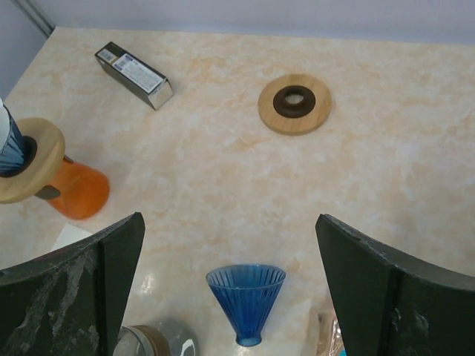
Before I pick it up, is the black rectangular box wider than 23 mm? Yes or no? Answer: yes
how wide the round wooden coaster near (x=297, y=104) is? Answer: 118 mm
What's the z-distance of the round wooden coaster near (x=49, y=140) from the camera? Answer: 365 mm
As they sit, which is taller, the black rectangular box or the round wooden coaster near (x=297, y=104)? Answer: the black rectangular box
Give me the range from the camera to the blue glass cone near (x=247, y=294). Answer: 311 mm
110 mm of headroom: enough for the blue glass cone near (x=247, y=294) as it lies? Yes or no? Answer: yes
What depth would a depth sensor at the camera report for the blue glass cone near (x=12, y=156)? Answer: 328 mm
